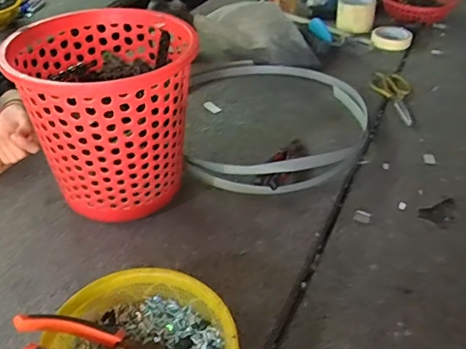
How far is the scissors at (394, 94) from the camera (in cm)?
97.9
